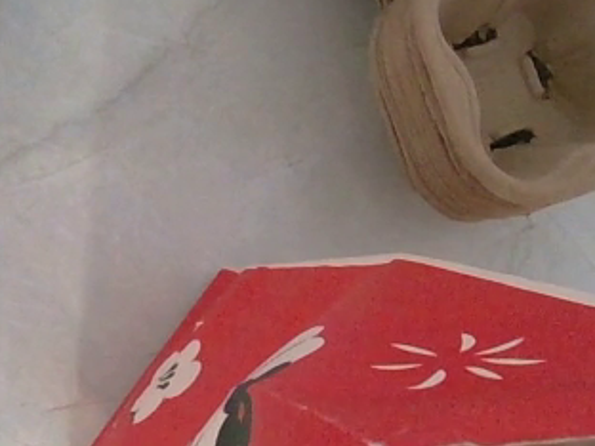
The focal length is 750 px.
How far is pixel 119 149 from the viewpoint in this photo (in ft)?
1.082

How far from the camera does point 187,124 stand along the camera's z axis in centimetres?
34.1

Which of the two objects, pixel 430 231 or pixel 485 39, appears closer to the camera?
pixel 485 39

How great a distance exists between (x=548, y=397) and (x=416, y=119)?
8.88 inches

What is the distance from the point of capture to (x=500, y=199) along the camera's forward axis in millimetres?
290

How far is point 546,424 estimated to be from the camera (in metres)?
0.078

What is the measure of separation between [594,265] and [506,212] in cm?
11.9

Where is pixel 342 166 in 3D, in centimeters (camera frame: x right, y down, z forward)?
(2.0, -2.6, 36.2)

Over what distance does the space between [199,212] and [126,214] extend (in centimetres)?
3.2

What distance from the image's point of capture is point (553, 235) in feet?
1.287

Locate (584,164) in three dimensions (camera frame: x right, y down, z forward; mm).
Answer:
(110, -22, 301)

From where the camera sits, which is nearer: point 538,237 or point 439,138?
point 439,138

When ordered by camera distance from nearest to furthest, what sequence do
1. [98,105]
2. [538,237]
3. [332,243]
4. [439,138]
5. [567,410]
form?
1. [567,410]
2. [439,138]
3. [98,105]
4. [332,243]
5. [538,237]

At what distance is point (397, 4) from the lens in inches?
12.07

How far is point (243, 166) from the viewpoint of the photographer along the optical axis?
0.346m

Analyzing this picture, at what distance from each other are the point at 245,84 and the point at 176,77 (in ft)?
0.105

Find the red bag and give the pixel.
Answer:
(458, 372)

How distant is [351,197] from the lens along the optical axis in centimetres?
36.1
